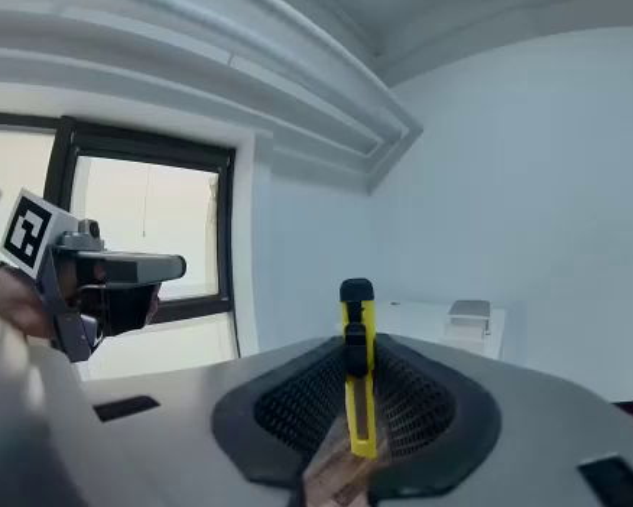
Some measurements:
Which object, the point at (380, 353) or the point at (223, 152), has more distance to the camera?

The point at (223, 152).

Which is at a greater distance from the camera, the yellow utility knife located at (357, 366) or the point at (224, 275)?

The point at (224, 275).

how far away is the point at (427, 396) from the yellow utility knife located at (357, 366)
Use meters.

Around 0.042 metres.

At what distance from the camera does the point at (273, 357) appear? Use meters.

Around 0.094 metres.

